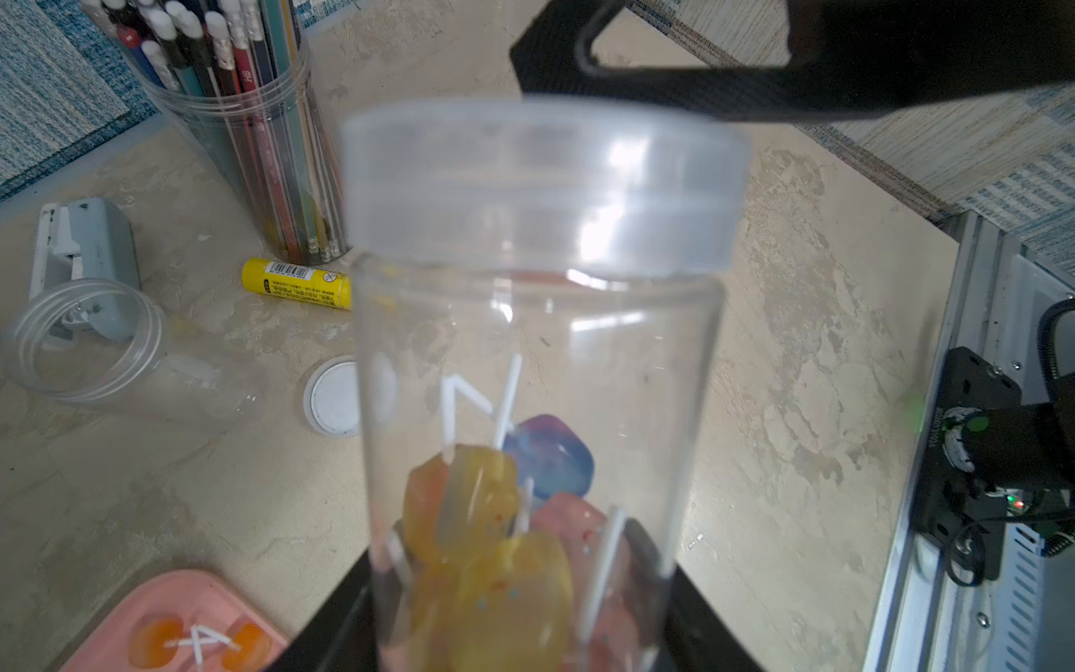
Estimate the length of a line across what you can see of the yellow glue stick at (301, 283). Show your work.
Real size ≈ 7.7 cm
Endpoints: (242, 272), (350, 292)
Size in the image = sqrt((350 - 242)^2 + (292 - 272)^2) = 110 px
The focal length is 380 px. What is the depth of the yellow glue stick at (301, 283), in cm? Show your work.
Depth = focal length * real size / size in the image = 380 * 7.7 / 110 = 26.6 cm
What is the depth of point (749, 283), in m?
0.378
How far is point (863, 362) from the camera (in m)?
0.368
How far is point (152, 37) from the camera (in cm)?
15.7
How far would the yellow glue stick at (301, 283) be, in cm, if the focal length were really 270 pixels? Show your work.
Depth = focal length * real size / size in the image = 270 * 7.7 / 110 = 18.9 cm
